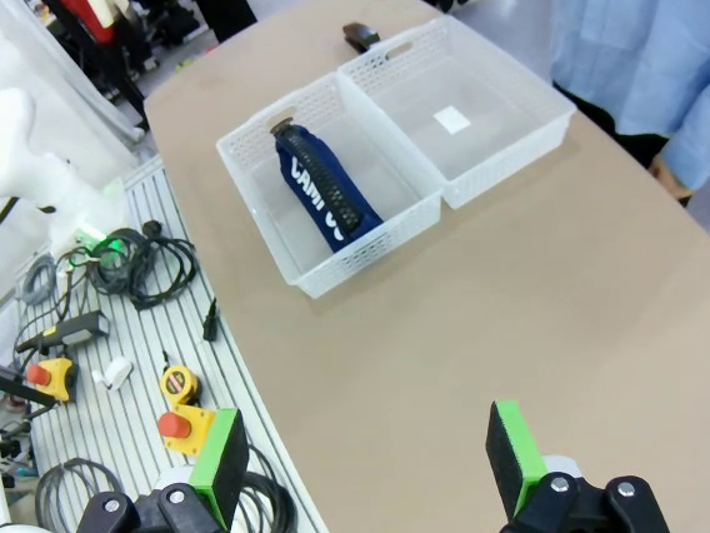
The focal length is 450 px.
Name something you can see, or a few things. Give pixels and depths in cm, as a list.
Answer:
- stapler [360,36]: 71.5 cm
- pouch [324,184]: 56.5 cm

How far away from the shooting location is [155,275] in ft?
2.77

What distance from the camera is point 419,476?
1.464 feet

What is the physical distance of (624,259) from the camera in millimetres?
489

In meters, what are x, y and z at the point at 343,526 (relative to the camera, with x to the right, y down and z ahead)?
(-0.014, 0.283, 0.441)

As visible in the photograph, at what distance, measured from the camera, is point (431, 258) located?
0.56 metres

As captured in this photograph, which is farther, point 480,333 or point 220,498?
point 480,333

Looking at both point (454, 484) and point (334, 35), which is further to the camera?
point (334, 35)

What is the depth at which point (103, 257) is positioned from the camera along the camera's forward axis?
85.6cm

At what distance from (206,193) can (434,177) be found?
383mm

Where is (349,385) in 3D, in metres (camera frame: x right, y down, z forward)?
(-0.007, 0.137, 0.511)

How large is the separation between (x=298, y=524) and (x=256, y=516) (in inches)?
2.46

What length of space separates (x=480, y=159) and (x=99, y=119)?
6.492ft

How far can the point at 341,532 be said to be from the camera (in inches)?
17.21

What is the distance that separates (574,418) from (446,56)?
593 mm

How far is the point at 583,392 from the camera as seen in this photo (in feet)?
1.44

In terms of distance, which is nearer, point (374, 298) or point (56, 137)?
point (374, 298)

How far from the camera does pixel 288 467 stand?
622 mm
